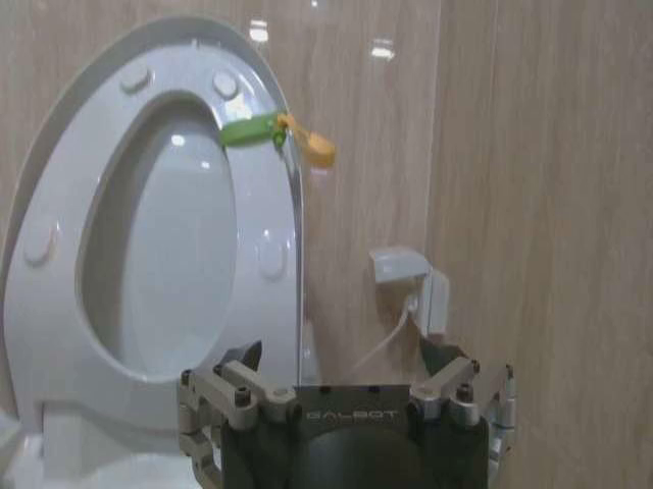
[request] Now determine: the spot at pixel column 401, row 146 or the spot at pixel column 65, row 145, which is farther from the camera?
[reply] the spot at pixel column 401, row 146
[request] Work out how far the spot at pixel column 358, row 260 is from the camera's viewpoint. [centimetres]
[reply] approximately 73.7 cm
[request] What's the distance from my viewpoint to the spot at pixel column 16, row 149? [centimetres]
[reply] approximately 68.4 cm
[request] what is distance of the spot at pixel column 21, row 158 to the camera
[centimetres]
[reply] approximately 68.3 cm
